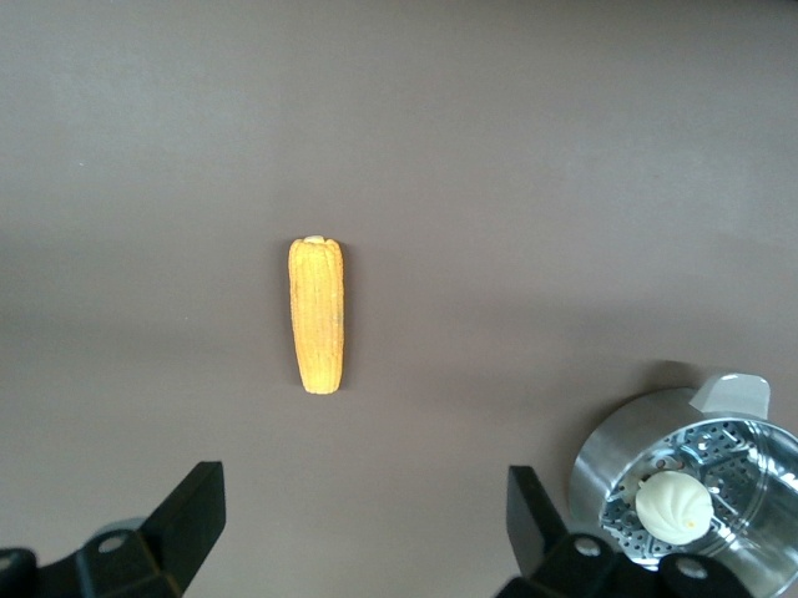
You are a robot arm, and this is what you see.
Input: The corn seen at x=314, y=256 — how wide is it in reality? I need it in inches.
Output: Approximately 1.9 in
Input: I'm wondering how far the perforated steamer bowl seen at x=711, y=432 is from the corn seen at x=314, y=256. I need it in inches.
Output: Approximately 19.0 in
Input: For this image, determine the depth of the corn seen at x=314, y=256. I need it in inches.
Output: Approximately 17.4 in
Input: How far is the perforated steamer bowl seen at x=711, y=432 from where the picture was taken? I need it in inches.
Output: Approximately 21.3 in
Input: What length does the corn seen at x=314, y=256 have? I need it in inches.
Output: Approximately 6.1 in
